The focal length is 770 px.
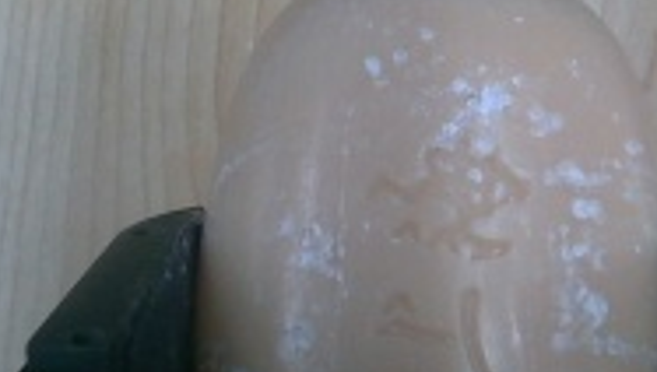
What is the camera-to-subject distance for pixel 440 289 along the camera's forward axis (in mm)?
67

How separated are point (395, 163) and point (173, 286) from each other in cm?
2.7

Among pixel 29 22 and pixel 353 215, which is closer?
pixel 353 215

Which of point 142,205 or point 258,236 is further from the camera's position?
point 142,205

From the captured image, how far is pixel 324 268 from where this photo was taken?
0.071m

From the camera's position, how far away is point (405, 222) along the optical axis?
69 mm

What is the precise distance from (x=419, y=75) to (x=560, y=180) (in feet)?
0.055

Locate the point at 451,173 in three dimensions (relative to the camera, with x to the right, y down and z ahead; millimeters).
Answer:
(11, -1, 70)

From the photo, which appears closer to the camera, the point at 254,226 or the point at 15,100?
the point at 254,226

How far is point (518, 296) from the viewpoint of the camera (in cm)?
6.7

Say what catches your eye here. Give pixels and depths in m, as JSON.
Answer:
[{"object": "pale egg", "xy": [437, 314], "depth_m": 0.067}]

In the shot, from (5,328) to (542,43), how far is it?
15.0 centimetres

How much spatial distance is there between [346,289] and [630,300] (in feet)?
0.090

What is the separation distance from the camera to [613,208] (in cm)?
7.2

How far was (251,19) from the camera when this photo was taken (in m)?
0.204

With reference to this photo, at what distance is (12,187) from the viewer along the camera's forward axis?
0.628 ft

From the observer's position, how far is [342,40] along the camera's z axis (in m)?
0.079

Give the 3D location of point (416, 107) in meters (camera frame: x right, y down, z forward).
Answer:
(0.009, -0.007, 0.073)
